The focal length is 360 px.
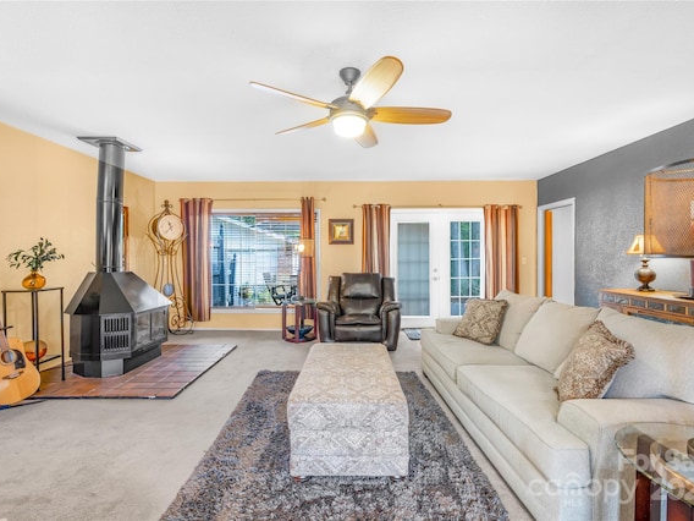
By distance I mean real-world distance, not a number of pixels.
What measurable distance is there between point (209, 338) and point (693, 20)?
18.9 ft

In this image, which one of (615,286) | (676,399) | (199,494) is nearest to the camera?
(676,399)

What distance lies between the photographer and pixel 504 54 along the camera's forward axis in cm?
218

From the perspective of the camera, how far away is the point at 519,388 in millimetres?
2028

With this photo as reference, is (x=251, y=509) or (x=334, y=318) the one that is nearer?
(x=251, y=509)

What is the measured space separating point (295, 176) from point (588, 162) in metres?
4.06

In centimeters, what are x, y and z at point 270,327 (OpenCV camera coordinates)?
(-126, 110, 598)

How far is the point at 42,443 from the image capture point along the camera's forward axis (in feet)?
7.96

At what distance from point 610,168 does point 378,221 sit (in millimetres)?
3089

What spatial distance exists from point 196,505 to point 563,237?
602cm

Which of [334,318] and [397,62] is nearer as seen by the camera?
[397,62]

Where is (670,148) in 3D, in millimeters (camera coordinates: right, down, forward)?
(3110, -1076, 3414)

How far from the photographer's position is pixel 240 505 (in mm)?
1767

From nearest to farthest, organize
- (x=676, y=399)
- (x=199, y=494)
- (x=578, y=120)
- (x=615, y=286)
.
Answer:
(x=676, y=399)
(x=199, y=494)
(x=578, y=120)
(x=615, y=286)

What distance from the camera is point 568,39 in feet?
6.70

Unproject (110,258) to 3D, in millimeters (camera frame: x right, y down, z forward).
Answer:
(-2485, -20, 3839)

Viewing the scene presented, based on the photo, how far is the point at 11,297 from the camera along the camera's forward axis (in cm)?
343

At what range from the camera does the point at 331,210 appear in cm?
592

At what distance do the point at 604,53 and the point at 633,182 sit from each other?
232cm

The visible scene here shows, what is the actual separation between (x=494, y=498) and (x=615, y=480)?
23.3 inches

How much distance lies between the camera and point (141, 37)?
203cm

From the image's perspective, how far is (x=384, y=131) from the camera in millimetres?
3586

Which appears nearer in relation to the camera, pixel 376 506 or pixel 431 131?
pixel 376 506
